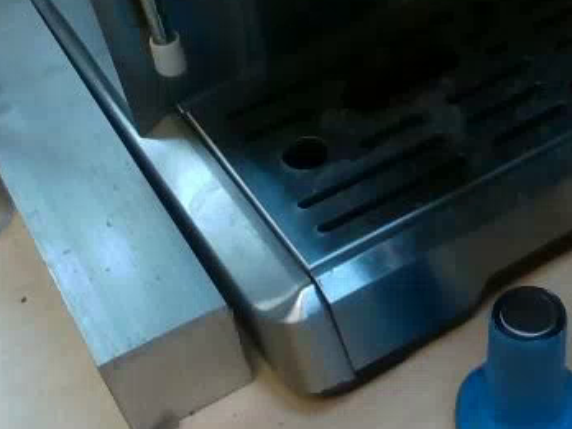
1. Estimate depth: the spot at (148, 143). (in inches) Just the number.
16.9
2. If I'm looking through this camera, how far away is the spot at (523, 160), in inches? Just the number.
15.0
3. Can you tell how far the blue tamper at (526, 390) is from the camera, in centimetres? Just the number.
32.5
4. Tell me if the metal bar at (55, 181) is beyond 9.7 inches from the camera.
Yes.
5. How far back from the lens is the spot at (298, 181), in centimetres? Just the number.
39.1
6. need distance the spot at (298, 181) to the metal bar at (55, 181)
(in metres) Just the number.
0.104
